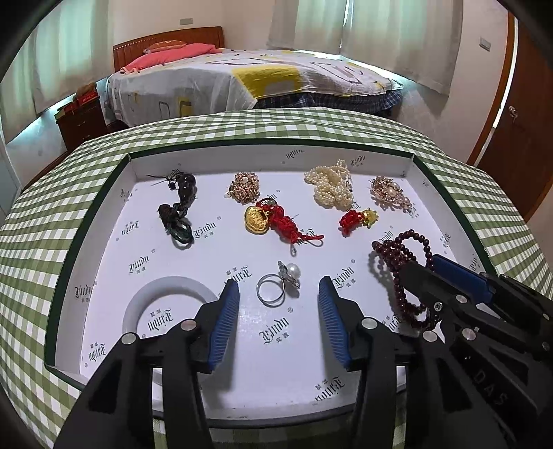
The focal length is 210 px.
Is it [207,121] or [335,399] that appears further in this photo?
[207,121]

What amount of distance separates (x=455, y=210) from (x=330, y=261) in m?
0.144

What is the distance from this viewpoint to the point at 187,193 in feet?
0.555

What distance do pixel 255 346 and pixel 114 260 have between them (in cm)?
12.6

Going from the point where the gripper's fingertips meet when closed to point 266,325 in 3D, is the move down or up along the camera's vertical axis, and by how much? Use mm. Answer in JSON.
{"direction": "down", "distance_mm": 20}

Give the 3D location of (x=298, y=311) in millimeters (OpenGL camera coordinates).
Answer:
(12, -49, -122)

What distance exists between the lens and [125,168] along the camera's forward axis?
0.167m

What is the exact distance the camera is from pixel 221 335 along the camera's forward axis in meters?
0.080

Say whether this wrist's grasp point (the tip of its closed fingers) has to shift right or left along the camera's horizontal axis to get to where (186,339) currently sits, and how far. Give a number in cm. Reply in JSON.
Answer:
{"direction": "left", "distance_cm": 3.5}

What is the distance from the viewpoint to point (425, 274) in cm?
9.7

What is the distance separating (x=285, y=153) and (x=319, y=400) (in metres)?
0.204

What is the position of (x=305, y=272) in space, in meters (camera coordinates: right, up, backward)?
(0.017, -0.028, -0.140)

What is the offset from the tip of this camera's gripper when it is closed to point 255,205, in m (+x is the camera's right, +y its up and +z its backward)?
(-0.020, 0.056, -0.046)

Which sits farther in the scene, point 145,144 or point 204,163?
point 145,144

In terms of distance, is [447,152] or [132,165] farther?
[447,152]

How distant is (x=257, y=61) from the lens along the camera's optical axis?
51.4cm

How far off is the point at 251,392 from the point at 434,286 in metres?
0.113

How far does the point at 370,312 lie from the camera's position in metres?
0.122

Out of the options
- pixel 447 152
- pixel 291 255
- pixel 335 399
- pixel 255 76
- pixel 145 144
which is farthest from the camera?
pixel 447 152

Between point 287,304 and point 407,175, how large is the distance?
217mm

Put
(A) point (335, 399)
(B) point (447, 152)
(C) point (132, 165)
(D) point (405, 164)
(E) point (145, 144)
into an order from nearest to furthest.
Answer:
(A) point (335, 399)
(C) point (132, 165)
(D) point (405, 164)
(E) point (145, 144)
(B) point (447, 152)

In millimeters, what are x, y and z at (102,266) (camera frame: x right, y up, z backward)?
(-143, -28, -125)

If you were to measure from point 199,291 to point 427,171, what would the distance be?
0.249 metres

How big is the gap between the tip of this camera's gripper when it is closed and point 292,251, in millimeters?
29

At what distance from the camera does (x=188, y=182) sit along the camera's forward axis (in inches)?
6.87

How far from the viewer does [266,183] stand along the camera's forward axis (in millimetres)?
196

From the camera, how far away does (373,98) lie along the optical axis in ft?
2.916
